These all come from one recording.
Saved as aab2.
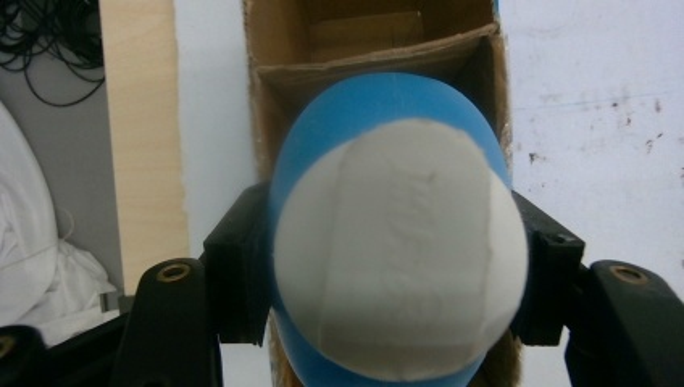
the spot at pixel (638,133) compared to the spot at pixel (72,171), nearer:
spot at pixel (638,133)
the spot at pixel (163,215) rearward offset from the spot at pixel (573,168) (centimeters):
6.3
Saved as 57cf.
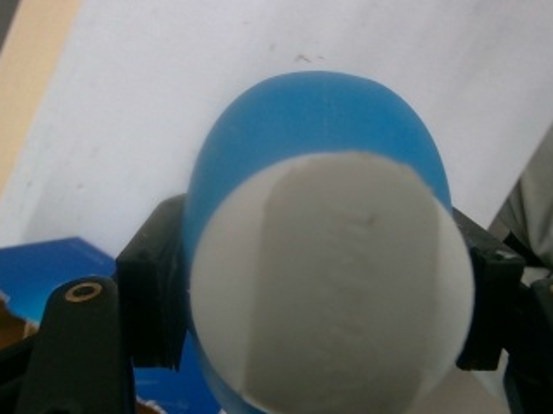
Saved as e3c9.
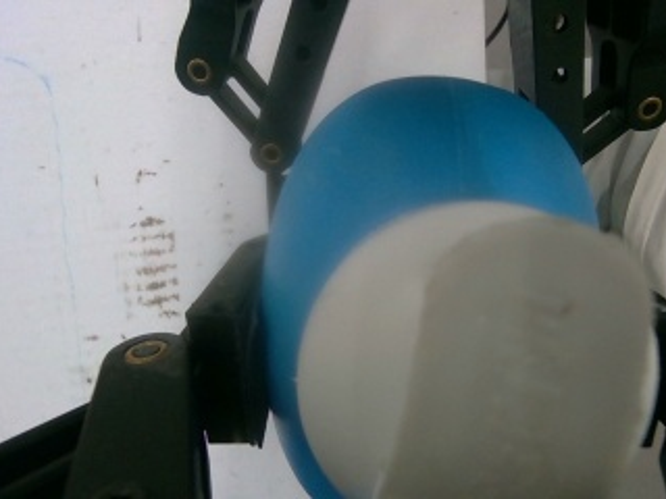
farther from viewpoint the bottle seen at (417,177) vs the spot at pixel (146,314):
spot at pixel (146,314)
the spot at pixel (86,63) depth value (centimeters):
32.4
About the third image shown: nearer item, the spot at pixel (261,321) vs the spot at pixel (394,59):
spot at pixel (261,321)
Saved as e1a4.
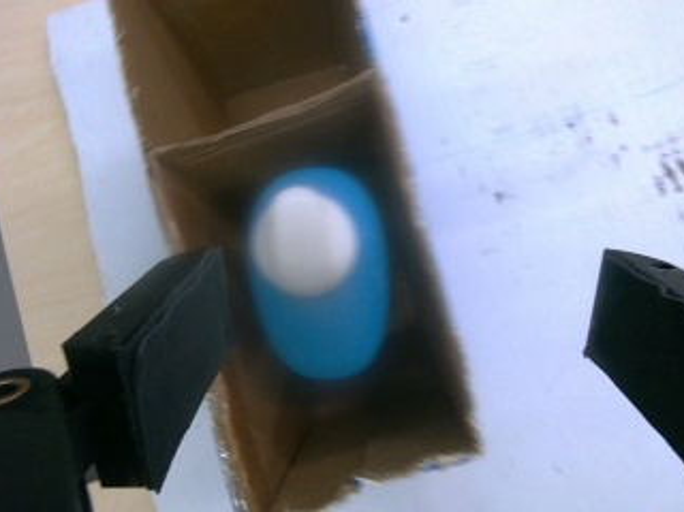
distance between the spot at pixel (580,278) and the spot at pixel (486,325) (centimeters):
7.5
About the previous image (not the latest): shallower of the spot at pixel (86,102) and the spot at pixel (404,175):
spot at pixel (404,175)
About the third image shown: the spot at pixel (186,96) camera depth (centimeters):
32.0
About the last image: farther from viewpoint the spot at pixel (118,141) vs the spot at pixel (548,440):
spot at pixel (118,141)
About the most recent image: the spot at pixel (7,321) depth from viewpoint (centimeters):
106.7
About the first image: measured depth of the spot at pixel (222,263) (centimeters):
7.2
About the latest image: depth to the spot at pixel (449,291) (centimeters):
32.9
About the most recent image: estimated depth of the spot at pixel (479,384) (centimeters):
32.2
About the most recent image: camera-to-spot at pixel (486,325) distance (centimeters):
32.5
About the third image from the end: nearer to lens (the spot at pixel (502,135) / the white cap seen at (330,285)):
white cap seen at (330,285)
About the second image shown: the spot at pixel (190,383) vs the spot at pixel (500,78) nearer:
spot at pixel (190,383)
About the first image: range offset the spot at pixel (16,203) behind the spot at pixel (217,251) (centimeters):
94.8
